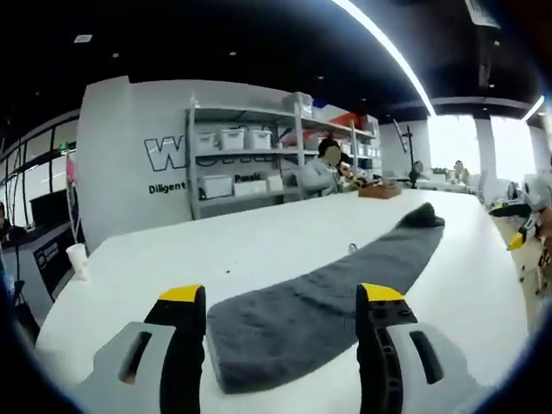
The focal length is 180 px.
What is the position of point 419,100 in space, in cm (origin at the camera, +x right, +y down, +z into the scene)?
(368.3, -277.8, 311.1)

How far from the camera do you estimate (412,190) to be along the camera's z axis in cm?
144.1

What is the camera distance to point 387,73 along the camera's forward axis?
2.30 m

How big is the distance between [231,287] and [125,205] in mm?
2427

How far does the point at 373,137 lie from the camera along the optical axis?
4.02 m

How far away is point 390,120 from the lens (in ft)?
15.70

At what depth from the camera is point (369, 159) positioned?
4.50 meters

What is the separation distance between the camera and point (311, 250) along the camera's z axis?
0.45 metres

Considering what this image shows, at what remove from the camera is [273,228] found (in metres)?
0.66

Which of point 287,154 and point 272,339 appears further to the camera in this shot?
point 287,154

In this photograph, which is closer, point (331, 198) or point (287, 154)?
point (331, 198)

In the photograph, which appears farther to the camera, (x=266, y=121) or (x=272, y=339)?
(x=266, y=121)

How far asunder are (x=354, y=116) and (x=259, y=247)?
5.25 meters

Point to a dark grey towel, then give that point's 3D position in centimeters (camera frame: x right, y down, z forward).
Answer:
[329,302], at (7.3, 14.1, 23.5)

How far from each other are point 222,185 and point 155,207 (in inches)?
39.08

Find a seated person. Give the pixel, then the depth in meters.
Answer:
[323, 172], 1.709 meters

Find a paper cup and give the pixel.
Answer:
(78, 257)

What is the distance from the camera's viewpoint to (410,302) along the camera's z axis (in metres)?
0.20

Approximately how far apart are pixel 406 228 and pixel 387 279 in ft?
1.01

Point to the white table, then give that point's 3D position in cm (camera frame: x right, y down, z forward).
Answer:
(260, 241), at (-5.8, 10.5, 54.3)

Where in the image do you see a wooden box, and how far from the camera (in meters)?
(379, 191), 1.136 meters

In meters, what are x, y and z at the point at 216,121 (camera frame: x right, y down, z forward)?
(-0.923, -1.256, 2.384)
